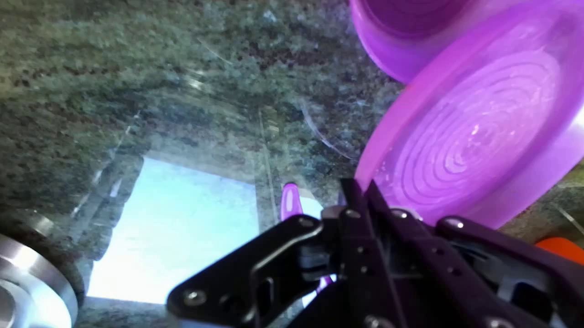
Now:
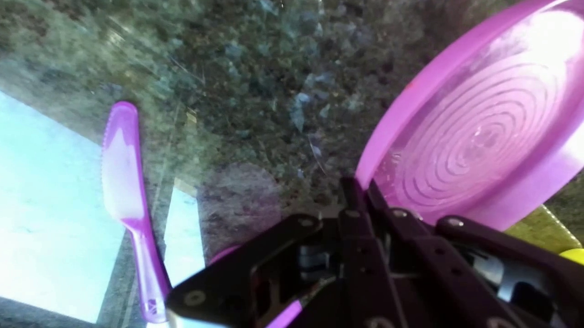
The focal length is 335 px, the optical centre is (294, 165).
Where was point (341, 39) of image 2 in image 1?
hidden
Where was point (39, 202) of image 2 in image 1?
hidden
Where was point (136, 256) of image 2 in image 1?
hidden
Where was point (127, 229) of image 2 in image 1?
hidden
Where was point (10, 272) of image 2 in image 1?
hidden
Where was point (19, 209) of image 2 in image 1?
hidden
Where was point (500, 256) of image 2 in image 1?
on the gripper
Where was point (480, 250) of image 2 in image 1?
on the gripper
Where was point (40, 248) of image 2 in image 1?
hidden
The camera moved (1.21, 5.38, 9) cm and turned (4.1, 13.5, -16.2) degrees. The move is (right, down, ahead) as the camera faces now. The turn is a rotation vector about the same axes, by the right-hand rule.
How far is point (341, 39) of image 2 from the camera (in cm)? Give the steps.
In image 1: hidden, so can't triangulate
Depth by eye ≈ 17.0 cm
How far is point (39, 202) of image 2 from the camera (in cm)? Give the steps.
In image 1: hidden, so can't triangulate
Depth by eye ≈ 18.5 cm
